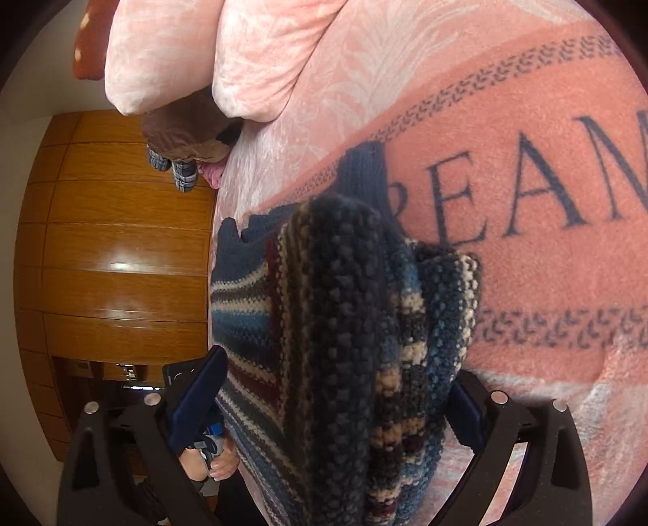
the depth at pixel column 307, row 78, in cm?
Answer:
It's 23.7 cm away.
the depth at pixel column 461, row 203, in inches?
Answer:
The depth is 3.9 in.
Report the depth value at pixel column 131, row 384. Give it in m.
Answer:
Roughly 1.632 m.
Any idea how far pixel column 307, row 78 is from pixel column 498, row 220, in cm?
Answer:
Approximately 28.7 cm.
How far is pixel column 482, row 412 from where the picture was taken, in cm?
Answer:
Maybe 6.6 cm.
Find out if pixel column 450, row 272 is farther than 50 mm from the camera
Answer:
yes
